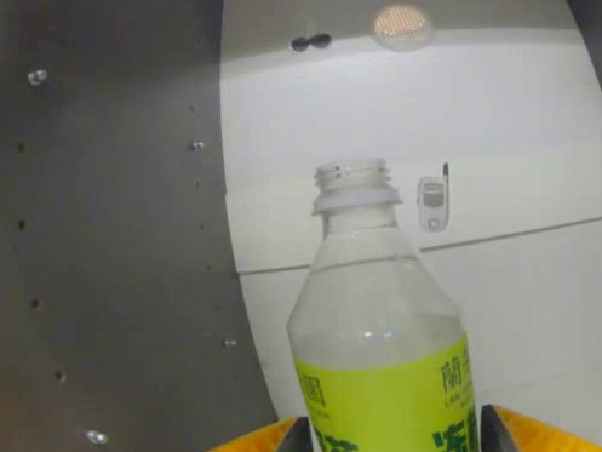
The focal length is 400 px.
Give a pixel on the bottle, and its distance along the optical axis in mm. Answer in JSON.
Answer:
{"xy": [393, 399], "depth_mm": 110}

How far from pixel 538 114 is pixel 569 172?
0.072 metres

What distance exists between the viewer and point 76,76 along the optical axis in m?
0.162

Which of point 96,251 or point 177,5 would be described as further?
point 177,5

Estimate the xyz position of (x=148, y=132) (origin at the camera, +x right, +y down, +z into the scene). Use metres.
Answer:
(-0.103, -0.067, 0.236)

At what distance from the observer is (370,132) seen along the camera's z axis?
0.337 meters

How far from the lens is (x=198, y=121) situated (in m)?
0.313

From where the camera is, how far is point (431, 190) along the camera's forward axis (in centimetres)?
32.5

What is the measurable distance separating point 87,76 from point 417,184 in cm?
27.5

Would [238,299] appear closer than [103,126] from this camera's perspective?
No

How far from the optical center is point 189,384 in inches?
9.05

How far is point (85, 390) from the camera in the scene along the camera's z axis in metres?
0.141

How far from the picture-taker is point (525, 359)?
1.011ft

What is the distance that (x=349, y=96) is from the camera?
1.119ft

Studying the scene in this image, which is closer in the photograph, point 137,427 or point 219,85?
point 137,427

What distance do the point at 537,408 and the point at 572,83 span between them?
1.193ft

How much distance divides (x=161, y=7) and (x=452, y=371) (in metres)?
0.319

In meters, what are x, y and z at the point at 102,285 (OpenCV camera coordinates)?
(-0.102, 0.034, 0.176)
